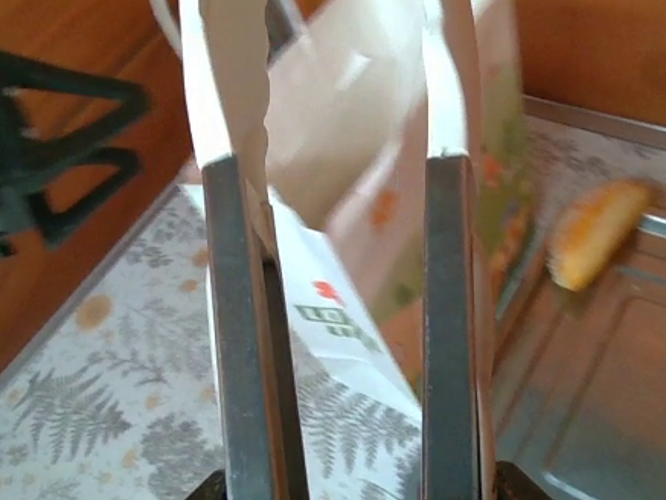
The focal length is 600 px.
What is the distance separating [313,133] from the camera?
1.368 feet

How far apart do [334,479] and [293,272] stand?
204 mm

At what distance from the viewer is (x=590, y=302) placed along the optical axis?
0.503m

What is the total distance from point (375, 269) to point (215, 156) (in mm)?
244

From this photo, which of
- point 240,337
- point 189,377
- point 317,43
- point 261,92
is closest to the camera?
point 240,337

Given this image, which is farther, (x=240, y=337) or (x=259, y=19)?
(x=259, y=19)

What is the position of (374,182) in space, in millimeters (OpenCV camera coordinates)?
(21, -34, 306)

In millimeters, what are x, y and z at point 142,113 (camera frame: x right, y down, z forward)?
(-96, -68, 307)

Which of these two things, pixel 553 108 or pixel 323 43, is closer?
pixel 323 43

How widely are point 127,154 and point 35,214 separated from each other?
0.216 feet

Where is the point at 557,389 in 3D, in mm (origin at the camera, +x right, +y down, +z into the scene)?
(183, 114, 471)

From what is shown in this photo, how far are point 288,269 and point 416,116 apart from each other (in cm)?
13.0

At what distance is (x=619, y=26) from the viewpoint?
1.834ft

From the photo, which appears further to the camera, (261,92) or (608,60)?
(608,60)

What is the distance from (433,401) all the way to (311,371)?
48.0 centimetres

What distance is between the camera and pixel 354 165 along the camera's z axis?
46.4 centimetres

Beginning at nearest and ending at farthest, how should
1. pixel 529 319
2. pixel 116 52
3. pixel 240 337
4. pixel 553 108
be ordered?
pixel 240 337, pixel 529 319, pixel 553 108, pixel 116 52

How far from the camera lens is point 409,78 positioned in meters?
0.444

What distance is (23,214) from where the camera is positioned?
294 millimetres

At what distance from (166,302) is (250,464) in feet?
1.965

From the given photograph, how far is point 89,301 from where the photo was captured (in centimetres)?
69.1

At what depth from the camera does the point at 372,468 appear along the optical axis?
1.576 ft

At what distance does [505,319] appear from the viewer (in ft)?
1.700
